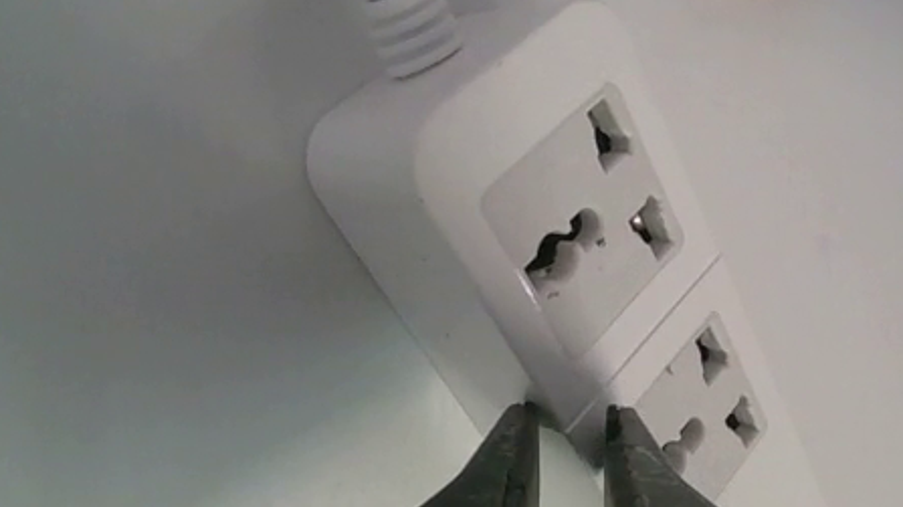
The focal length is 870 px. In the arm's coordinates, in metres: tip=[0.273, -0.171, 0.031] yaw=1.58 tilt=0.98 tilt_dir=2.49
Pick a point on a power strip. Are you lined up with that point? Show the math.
Power strip: at (588, 257)
Going straight down, the gripper lands at: (485, 397)
Gap right in the image ~ -0.002 m
Gap up in the image ~ 0.029 m
Image right, in the arm's axes = (cos(yaw), sin(yaw)) = (cos(1.58), sin(1.58)) = (-0.009, 1.000)
Image up, in the arm's axes = (-sin(yaw), cos(yaw)) = (-1.000, -0.009)
Move = gap right * image right + gap up * image up = -0.002 * (-0.009, 1.000) + 0.029 * (-1.000, -0.009) = (-0.029, -0.002) m
Goal = tip + move = (0.273, -0.171) + (-0.029, -0.002) = (0.244, -0.173) m
Length of the move = sqrt((-0.029)**2 + (-0.002)**2) = 0.029 m
Lined up (within 0.02 m)? 0.029 >= 0.02, so no
